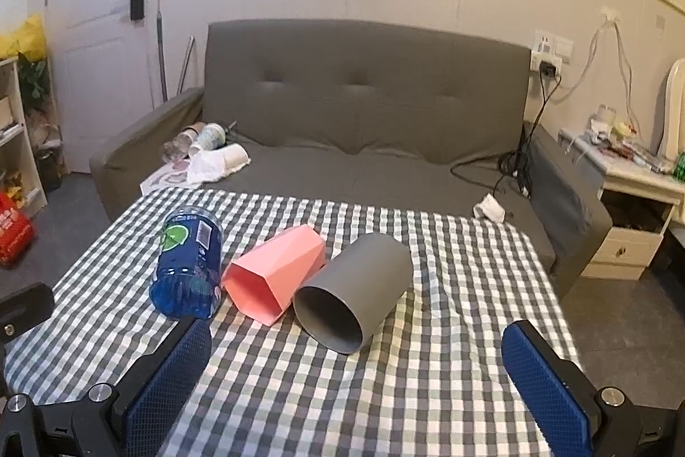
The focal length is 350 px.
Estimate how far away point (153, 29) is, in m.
1.132
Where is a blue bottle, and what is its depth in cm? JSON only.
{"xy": [187, 263], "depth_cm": 27.4}
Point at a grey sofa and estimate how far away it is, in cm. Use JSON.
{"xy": [359, 122], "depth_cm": 114.0}
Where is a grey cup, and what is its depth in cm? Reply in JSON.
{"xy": [356, 291], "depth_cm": 26.2}
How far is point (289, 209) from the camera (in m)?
0.466
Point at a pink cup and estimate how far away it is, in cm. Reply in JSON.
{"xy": [277, 272], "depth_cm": 28.9}
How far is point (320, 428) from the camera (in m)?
0.221
